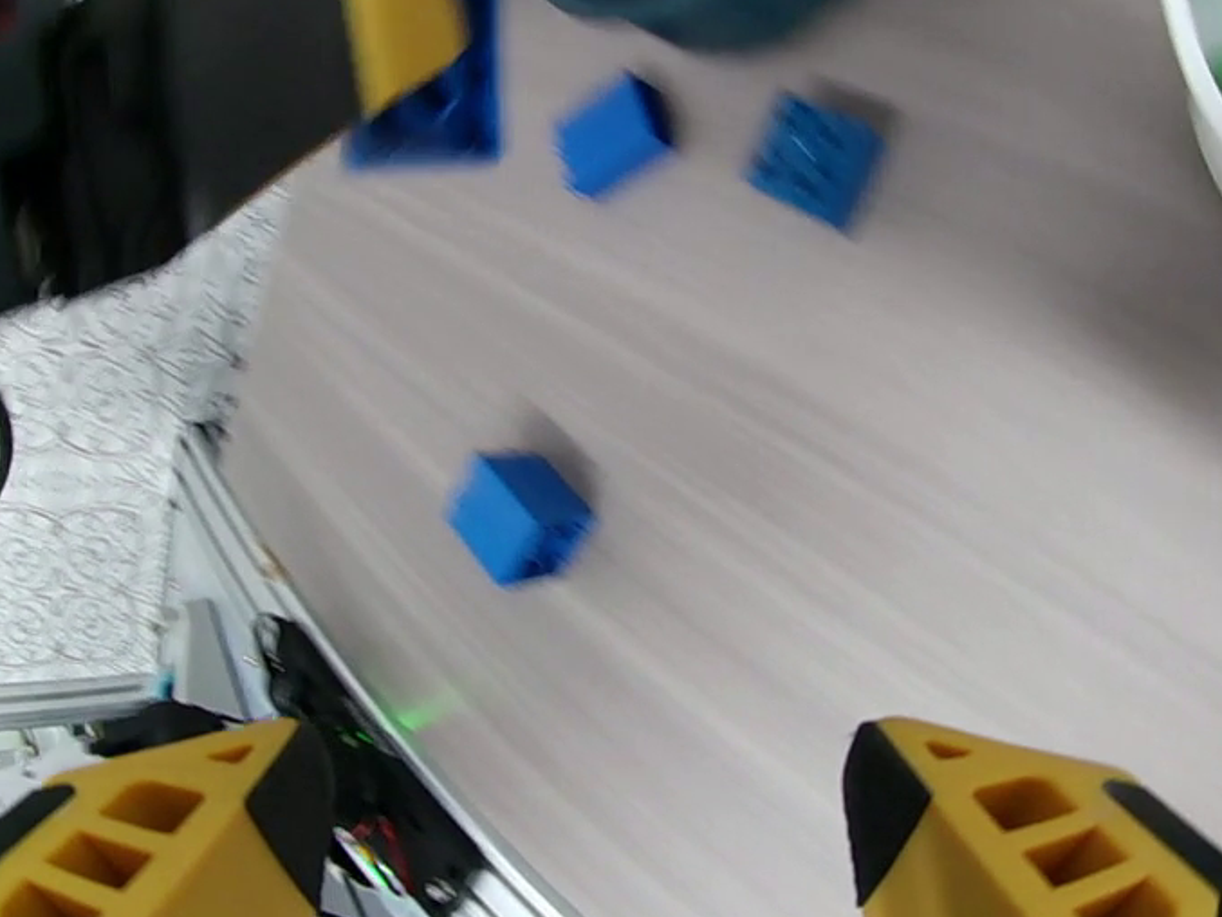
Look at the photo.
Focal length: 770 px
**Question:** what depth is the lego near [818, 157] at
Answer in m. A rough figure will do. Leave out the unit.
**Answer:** 0.20

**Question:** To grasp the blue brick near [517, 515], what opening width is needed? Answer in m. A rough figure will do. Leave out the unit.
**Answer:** 0.05

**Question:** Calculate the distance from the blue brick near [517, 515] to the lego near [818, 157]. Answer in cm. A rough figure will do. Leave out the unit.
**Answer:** 15

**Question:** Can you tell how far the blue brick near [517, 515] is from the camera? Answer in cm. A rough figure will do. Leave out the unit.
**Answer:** 26

